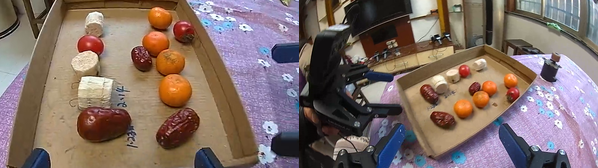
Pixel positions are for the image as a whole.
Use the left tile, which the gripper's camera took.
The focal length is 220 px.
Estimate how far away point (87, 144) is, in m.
0.197
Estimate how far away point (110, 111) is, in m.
0.191
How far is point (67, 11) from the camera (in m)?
0.354
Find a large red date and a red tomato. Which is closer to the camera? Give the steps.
Large red date: pixel (103, 124), depth ≈ 18.4 cm
Red tomato: pixel (89, 45), depth ≈ 25.2 cm
Depths: 18.4 < 25.2
Closer to the camera: large red date
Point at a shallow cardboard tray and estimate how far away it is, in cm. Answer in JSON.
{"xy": [225, 93], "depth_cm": 21.4}
